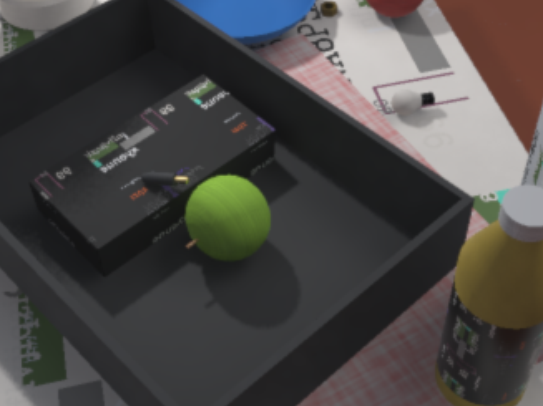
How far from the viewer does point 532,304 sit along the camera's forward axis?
485 mm

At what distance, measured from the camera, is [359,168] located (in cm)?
69.0

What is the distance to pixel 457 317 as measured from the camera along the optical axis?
1.725 feet

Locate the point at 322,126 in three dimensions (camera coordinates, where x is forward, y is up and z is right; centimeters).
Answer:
(69.7, 6.2, 4.1)

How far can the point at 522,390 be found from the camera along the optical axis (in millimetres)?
569

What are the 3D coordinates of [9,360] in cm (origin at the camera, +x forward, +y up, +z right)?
(62.3, -11.4, -19.0)

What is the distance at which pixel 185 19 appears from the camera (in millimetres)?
772

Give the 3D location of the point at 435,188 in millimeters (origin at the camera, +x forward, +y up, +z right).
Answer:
(628, 11, 119)

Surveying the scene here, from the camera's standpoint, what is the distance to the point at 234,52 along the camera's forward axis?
73.8 centimetres

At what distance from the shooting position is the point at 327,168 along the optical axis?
2.383 ft

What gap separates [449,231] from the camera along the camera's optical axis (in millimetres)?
610

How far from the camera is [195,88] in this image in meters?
0.745
